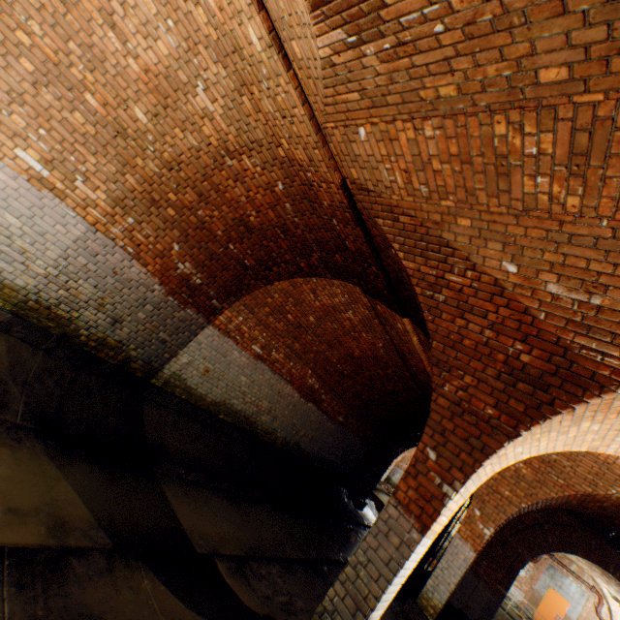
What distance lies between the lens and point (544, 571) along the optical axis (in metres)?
19.0

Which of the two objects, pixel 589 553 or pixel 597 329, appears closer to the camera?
pixel 597 329

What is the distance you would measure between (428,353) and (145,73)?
6677 millimetres

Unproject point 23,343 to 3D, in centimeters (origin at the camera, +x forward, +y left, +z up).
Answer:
(447, 413, -48)

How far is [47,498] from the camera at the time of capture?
129 inches

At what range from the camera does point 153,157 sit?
4.56 metres

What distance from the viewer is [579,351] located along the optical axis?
266cm

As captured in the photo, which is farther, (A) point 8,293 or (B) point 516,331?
(A) point 8,293

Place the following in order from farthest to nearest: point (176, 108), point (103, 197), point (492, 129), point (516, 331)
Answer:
point (103, 197)
point (176, 108)
point (516, 331)
point (492, 129)

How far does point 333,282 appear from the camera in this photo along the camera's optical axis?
21.4 ft

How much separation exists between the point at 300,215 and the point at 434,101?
10.2 ft

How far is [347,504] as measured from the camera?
1195 centimetres

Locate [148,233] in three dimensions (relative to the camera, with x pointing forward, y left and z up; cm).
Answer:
(509, 265, 125)

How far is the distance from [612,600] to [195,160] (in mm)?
27931

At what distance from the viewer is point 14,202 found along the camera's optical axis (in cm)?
405

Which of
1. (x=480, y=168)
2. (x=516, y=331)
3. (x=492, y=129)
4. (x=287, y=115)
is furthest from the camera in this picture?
(x=287, y=115)

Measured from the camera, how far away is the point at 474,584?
963 cm

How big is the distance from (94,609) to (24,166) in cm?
491

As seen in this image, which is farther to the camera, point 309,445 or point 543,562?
point 543,562

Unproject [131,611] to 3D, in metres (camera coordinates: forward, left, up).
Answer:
(2.71, 1.56, -2.64)

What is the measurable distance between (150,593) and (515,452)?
3996 millimetres

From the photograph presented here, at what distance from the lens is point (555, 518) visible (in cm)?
962

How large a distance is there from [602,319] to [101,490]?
5615 mm
